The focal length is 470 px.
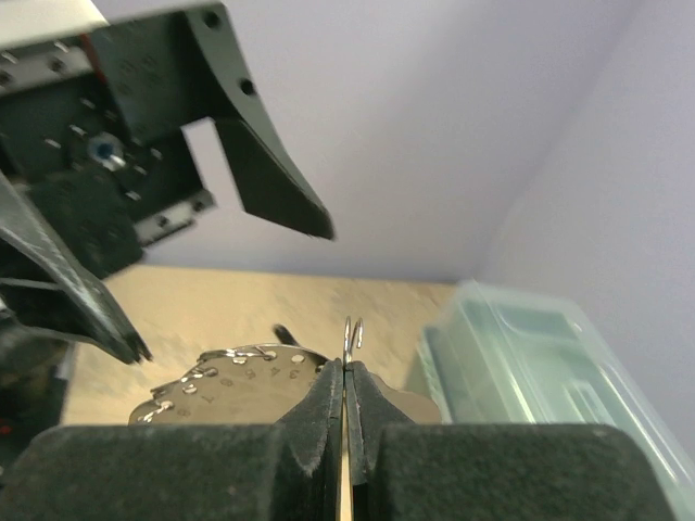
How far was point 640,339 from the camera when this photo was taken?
0.681 m

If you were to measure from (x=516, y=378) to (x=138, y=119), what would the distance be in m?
0.430

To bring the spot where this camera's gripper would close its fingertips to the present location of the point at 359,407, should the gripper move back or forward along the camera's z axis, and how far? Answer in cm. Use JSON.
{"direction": "back", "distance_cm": 5.2}

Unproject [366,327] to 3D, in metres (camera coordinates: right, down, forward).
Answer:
(0.032, 0.114, 0.804)

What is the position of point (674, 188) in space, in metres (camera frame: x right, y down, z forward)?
(0.461, -0.102, 0.654)

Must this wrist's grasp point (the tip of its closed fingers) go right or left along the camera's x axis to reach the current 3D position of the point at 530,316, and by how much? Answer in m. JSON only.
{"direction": "right", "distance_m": 0.230}

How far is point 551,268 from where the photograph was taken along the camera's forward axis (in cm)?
84.8

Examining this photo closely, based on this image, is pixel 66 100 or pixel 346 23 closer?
pixel 66 100

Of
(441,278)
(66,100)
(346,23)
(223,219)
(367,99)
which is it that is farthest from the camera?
(441,278)

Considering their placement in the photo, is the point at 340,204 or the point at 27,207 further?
the point at 340,204

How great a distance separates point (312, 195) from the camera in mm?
201

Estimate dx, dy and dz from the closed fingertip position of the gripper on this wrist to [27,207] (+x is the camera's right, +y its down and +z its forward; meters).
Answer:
(-0.110, -0.046, 0.014)

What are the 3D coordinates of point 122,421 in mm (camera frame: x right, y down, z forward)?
(-265, 189, 549)

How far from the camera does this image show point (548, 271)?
85.1 cm

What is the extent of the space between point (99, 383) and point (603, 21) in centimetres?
90.2

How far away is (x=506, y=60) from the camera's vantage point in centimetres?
73.7

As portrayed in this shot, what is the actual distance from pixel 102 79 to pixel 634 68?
0.794 meters

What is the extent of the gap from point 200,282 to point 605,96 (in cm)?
73.5

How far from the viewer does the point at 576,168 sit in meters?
0.813

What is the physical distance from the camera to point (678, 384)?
0.626 m

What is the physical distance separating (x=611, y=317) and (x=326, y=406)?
75.7cm

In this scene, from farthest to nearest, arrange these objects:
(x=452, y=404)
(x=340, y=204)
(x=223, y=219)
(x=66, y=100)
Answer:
(x=340, y=204) → (x=223, y=219) → (x=452, y=404) → (x=66, y=100)

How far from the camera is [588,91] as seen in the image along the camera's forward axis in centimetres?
80.7

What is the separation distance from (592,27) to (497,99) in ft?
0.583

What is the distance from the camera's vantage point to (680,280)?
637 millimetres

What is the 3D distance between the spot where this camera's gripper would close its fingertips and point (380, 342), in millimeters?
648

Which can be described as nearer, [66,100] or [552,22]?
[66,100]
